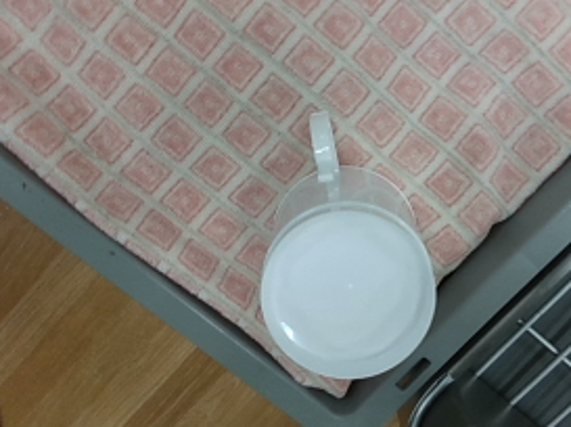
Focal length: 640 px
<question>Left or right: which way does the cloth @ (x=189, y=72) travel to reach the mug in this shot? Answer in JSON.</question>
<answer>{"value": "right"}</answer>
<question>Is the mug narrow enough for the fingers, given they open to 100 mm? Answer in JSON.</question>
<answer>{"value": true}</answer>
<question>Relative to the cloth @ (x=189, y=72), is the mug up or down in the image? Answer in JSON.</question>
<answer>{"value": "down"}</answer>
